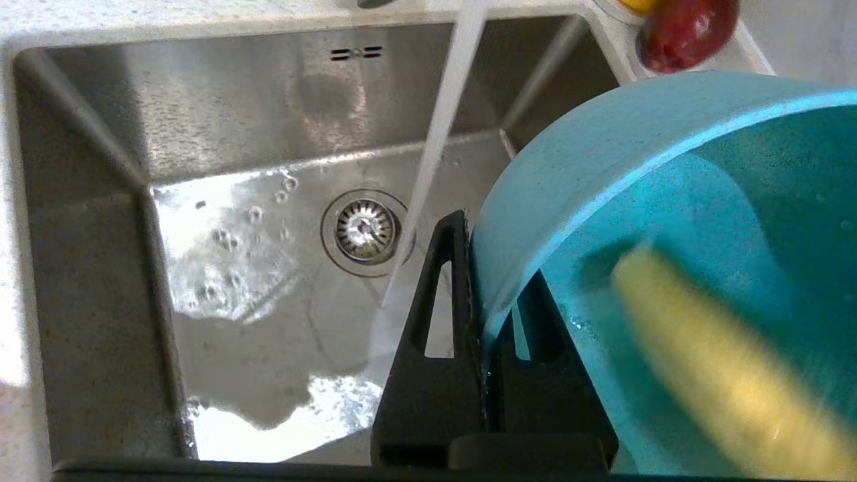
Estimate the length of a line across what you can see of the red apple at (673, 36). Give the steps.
True span ~ 7.7 cm
Edges: (640, 36), (732, 36)
Span in pixels = 732 - 640 = 92 px
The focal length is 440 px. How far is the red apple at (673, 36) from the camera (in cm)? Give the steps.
Distance = focal length * true span / span in pixels = 440 * 7.7 / 92 = 36.8 cm
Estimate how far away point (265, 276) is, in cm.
48.8
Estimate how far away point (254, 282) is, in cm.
48.2
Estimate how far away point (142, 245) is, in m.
0.443
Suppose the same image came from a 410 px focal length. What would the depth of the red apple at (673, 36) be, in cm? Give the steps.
Distance = focal length * true span / span in pixels = 410 * 7.7 / 92 = 34.3 cm
